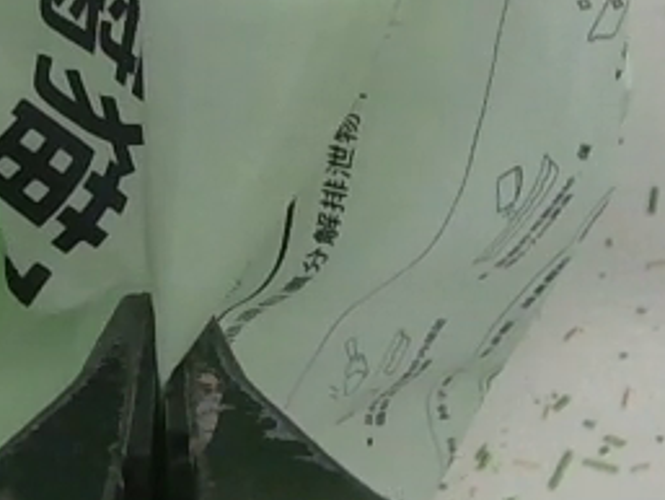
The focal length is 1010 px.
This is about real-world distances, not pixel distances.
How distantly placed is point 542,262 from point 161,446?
131mm

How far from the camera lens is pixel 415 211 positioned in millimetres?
169

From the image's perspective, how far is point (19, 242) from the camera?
0.162 m

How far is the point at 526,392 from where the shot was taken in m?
0.311

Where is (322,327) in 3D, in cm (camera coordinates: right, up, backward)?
(-0.2, -1.3, -16.8)

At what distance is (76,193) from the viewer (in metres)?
0.161

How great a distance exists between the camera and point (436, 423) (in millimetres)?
222

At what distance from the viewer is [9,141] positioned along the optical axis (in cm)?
16.3

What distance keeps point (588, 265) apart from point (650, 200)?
2.4cm

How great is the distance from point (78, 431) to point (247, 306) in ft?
0.194

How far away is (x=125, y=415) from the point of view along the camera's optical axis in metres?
0.097

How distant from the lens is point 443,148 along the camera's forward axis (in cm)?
16.7

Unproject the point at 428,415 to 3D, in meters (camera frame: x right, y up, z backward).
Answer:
(0.019, -0.034, -0.216)

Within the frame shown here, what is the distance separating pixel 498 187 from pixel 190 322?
84 mm

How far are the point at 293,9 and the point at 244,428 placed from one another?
0.047 meters

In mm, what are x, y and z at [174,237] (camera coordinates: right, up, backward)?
(-18, 1, -113)

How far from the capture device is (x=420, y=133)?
162 mm
